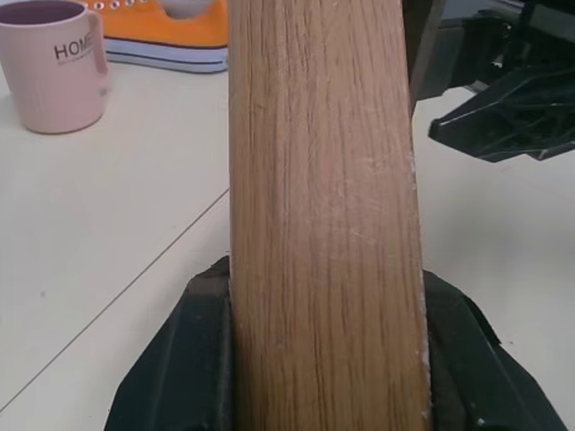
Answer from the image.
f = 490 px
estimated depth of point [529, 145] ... 0.160 meters.
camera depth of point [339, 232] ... 0.074 meters.
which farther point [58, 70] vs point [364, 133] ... Point [58, 70].
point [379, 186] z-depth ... 0.077 meters.
